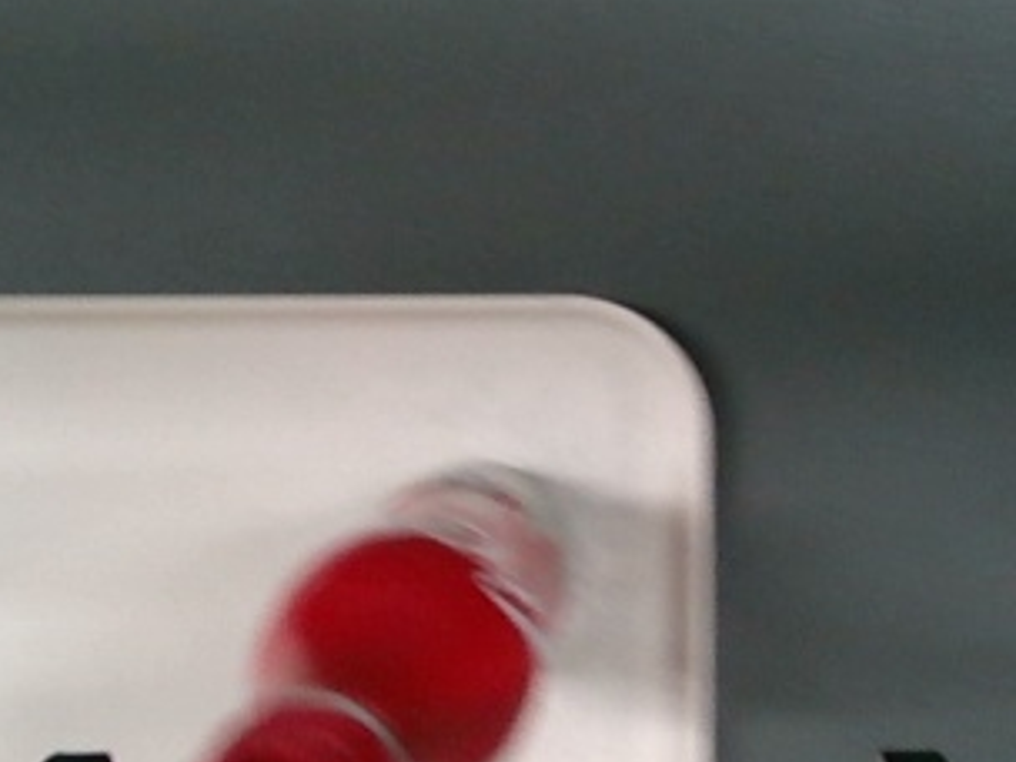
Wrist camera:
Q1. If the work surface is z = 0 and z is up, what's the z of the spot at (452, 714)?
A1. about 10.8cm

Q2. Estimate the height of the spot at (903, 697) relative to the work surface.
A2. about 0.0cm

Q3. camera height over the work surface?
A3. about 34.0cm

